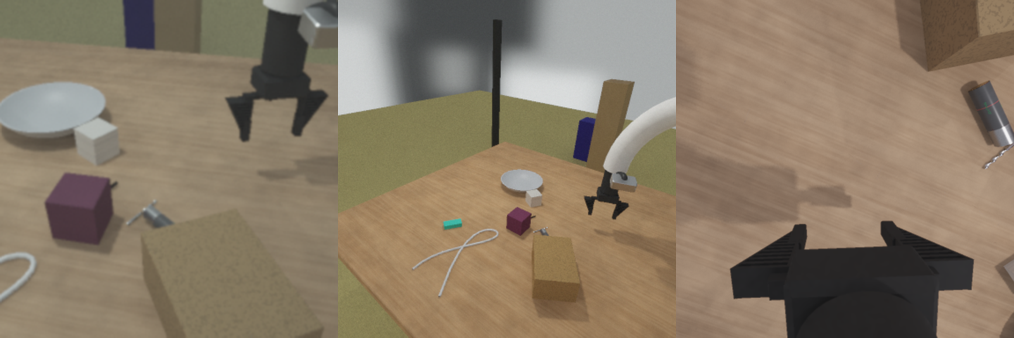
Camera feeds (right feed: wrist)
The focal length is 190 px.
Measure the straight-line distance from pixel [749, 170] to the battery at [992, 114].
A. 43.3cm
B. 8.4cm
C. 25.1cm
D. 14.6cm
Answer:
C
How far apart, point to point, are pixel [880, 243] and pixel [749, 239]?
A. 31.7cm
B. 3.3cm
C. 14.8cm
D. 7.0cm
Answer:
C
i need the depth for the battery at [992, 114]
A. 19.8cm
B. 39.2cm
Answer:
A
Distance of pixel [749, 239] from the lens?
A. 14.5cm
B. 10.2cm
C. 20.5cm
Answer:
C
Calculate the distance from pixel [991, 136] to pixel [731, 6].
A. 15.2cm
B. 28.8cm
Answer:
B
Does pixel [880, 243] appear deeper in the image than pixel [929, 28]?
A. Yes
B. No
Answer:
A
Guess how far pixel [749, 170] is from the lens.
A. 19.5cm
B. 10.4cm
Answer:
A
